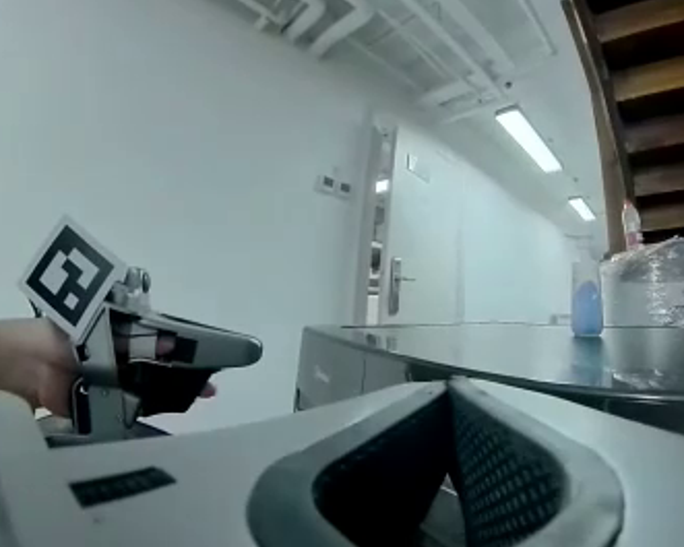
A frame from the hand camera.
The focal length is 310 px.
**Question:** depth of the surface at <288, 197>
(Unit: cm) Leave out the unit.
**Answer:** 157

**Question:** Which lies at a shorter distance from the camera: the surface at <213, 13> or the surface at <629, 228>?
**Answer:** surface at <629, 228>

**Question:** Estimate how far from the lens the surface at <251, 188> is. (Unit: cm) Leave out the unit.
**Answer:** 147

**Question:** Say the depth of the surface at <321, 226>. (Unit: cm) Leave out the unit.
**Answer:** 167

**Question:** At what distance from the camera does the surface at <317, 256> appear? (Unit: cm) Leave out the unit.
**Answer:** 166

